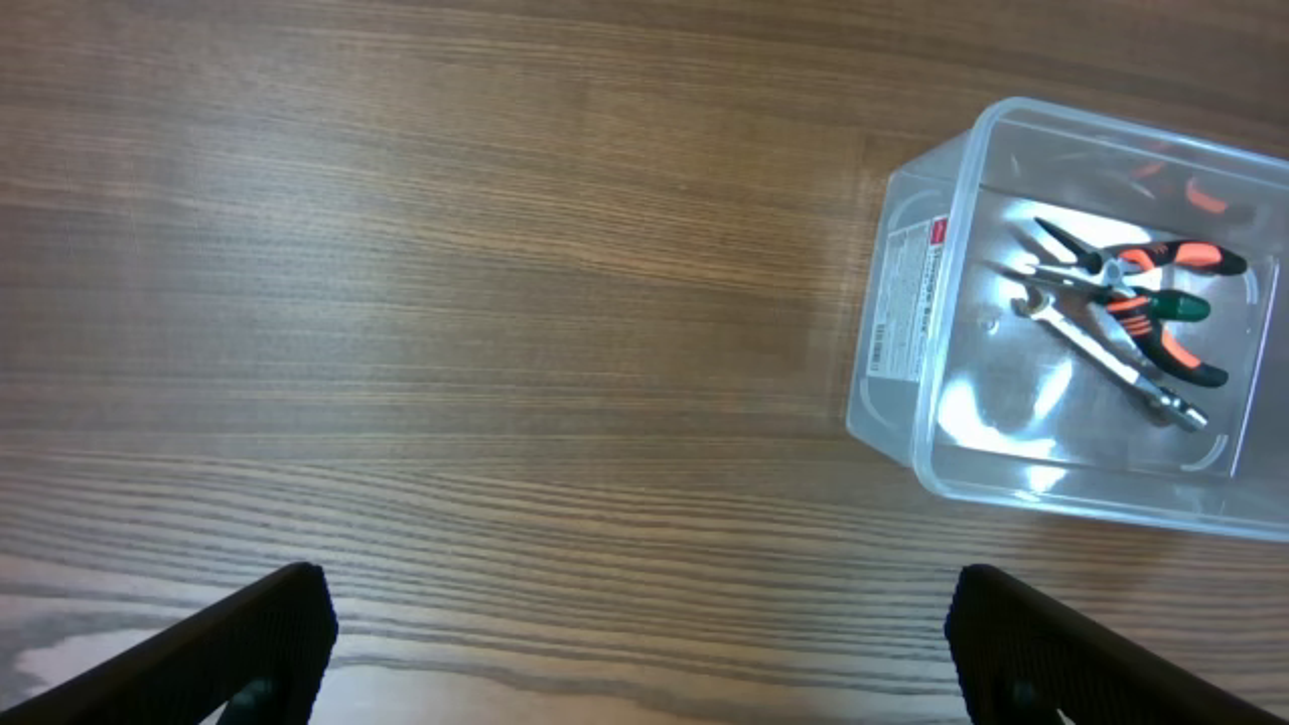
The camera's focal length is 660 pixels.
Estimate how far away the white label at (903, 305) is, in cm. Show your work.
Physical size ≈ 8.1 cm
Endpoints: (891, 377), (918, 224)
Size in the image = √((918 - 891)² + (377 - 224)²) = 155 px
Depth = focal length · physical size / size in the image = 660 · 8.1 / 155 = 34.5 cm
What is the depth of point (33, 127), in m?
0.316
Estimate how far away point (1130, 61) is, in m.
0.406
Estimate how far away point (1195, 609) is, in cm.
44.7
